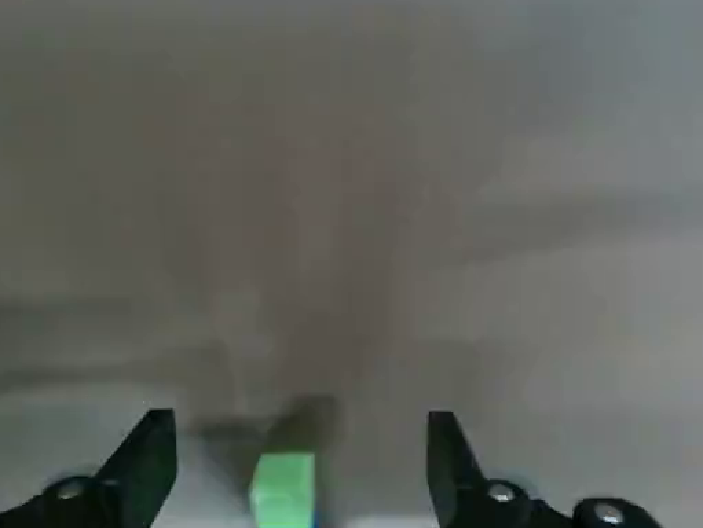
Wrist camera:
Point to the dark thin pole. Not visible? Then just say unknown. unknown
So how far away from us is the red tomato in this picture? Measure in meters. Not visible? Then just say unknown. unknown
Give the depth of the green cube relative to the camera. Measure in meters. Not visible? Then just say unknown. Roughly 0.178m from the viewpoint.
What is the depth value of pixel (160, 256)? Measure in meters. It's about 0.183m away.
